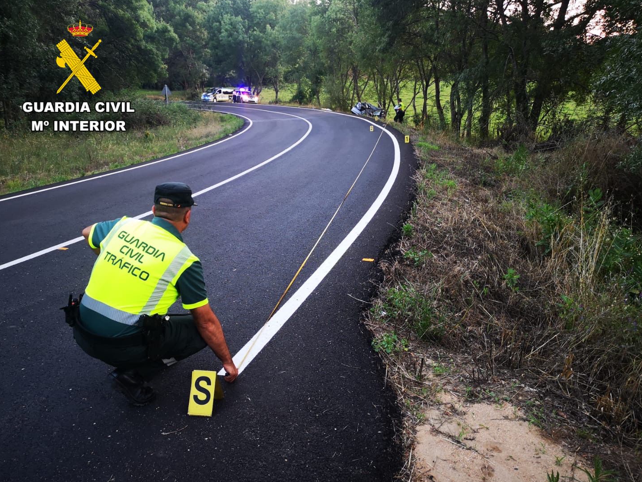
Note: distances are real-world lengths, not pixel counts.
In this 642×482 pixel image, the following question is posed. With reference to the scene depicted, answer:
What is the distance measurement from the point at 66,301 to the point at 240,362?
2295 mm

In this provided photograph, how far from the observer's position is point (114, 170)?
1141cm

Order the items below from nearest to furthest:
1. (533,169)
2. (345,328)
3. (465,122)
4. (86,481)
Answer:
(86,481) → (345,328) → (533,169) → (465,122)

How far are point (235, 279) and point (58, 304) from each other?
5.99 feet

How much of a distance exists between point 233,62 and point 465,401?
59.8 meters

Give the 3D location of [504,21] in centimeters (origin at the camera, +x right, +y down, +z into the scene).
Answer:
(678, -807, 1519)

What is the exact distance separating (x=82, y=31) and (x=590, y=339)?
24.3 meters

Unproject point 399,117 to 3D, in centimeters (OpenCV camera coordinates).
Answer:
(473, -736, 2457)

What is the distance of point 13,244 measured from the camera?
5.88m

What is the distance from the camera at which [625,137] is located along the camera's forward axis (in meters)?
8.42

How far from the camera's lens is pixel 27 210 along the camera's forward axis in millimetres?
7592

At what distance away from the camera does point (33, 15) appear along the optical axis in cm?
1589

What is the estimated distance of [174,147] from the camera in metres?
15.6

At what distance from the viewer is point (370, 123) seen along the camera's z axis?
81.2 ft

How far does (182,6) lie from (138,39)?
30.4 meters

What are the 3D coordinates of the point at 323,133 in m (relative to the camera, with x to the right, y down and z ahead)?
(0.11, -5.25, 20.11)

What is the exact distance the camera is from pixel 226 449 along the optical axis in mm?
2573

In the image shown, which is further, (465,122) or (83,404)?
(465,122)

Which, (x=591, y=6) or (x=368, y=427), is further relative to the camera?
(x=591, y=6)

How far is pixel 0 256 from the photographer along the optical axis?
5.46 meters

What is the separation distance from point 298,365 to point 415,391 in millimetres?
964

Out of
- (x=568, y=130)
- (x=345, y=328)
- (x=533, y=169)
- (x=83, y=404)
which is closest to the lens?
(x=83, y=404)
